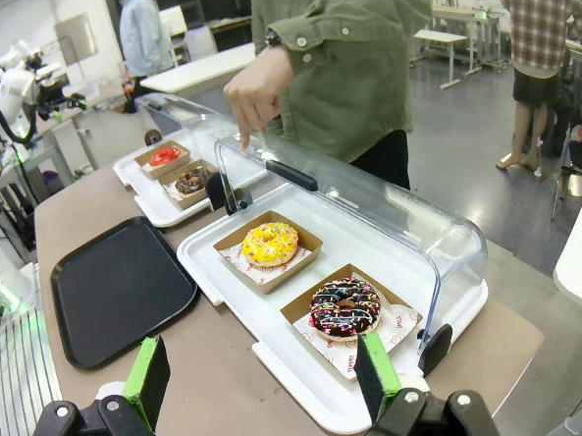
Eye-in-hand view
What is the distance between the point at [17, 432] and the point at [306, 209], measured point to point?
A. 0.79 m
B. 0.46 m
A
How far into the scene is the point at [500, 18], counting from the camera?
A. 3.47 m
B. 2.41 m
A
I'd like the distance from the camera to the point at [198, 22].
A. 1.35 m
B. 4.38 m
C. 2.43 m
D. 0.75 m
B
